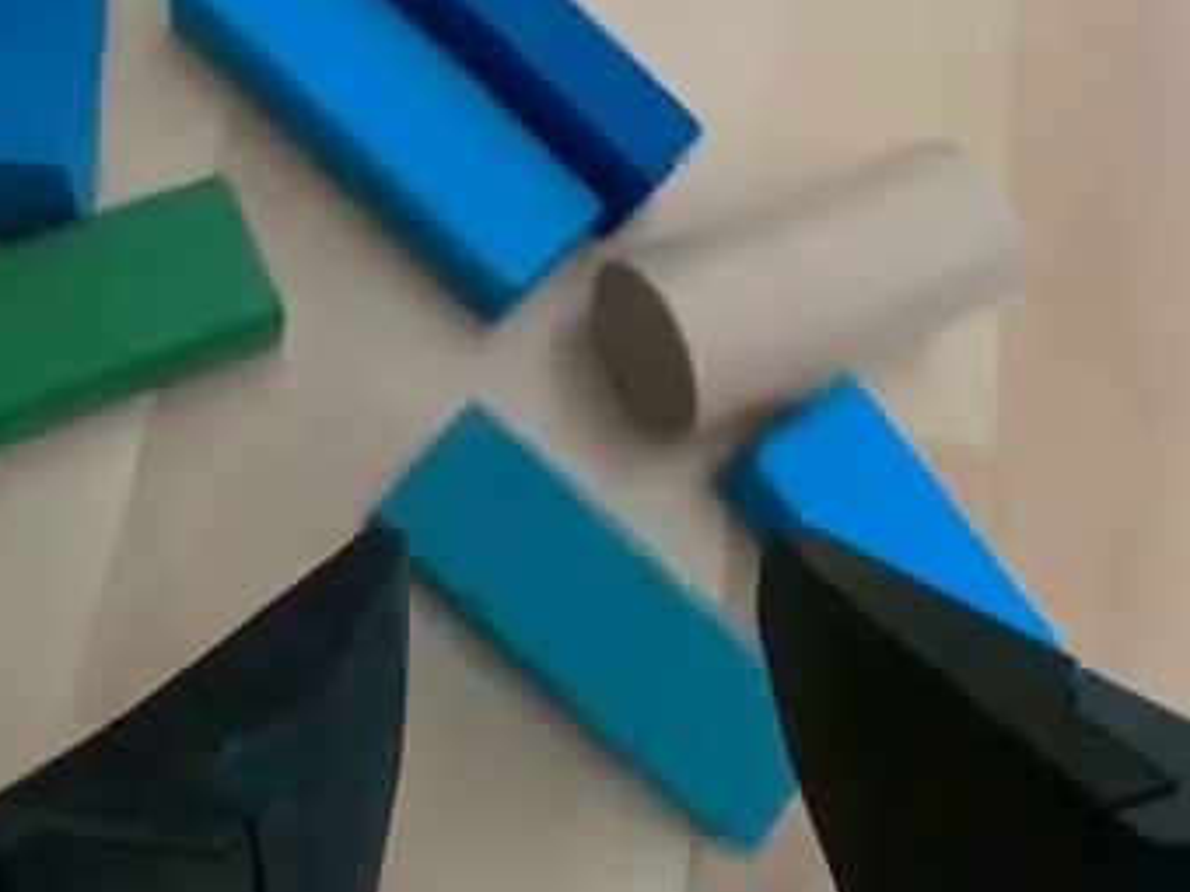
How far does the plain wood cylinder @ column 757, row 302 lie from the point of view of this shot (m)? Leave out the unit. 0.166
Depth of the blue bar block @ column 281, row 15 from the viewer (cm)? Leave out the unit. 17.7
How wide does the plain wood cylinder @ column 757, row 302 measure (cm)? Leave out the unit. 2.7
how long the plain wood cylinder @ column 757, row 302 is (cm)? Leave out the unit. 6.8
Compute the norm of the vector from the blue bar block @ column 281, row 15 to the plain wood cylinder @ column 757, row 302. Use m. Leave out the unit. 0.085
